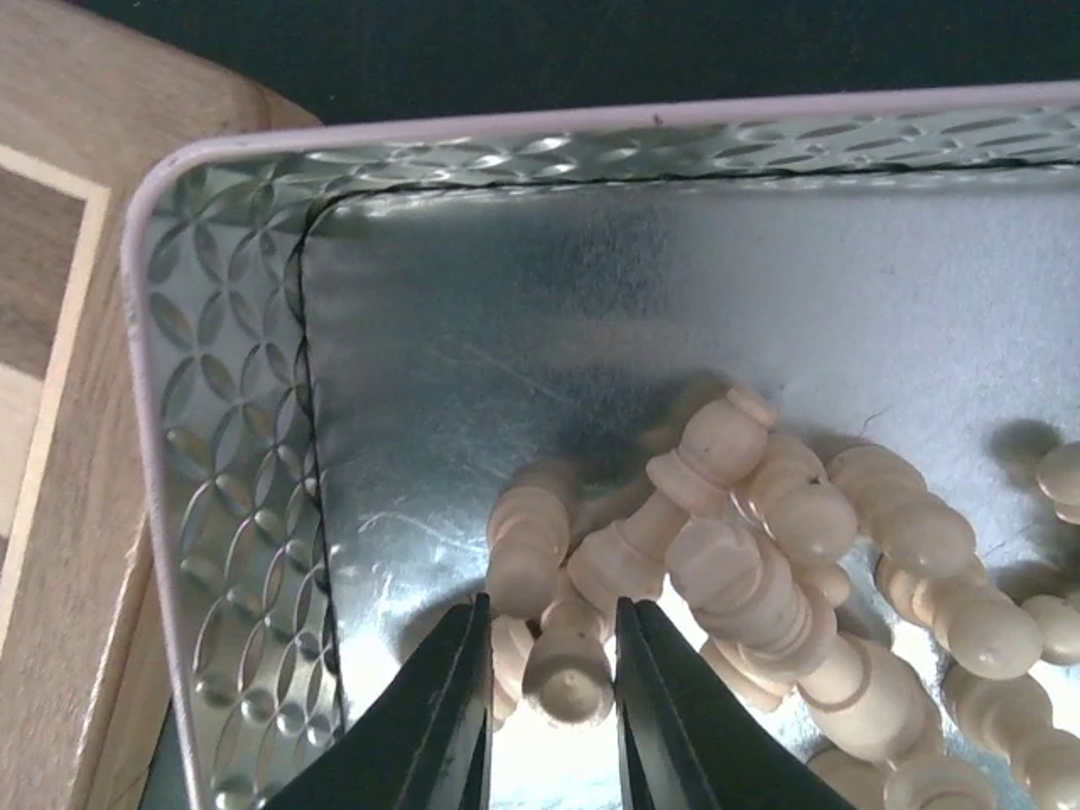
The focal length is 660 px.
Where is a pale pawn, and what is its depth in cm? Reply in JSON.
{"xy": [972, 620], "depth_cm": 9.5}
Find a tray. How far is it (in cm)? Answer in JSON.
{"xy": [388, 316], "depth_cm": 12.0}
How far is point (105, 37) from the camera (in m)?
0.097
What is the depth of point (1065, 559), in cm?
11.6
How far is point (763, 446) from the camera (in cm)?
10.6
